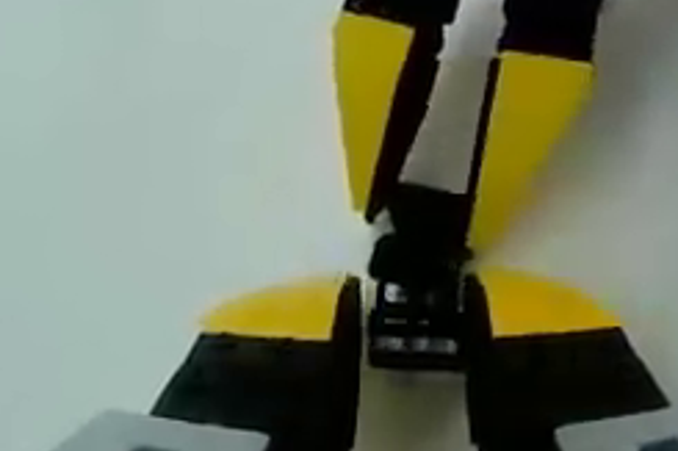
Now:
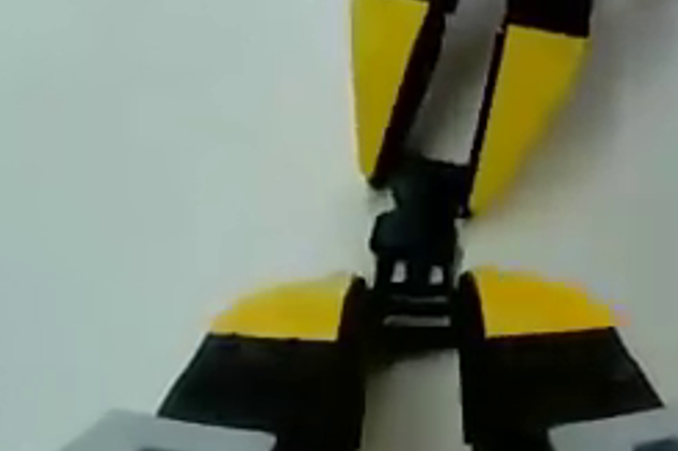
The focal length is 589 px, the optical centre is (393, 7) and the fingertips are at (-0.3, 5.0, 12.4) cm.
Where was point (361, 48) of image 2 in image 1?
[345, 82]
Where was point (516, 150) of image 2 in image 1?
[522, 171]
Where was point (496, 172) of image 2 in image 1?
[501, 196]
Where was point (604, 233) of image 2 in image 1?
[631, 237]
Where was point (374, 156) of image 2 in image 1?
[366, 195]
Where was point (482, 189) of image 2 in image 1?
[483, 221]
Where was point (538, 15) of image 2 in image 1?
[534, 38]
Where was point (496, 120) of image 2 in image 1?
[493, 151]
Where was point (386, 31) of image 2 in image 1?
[369, 63]
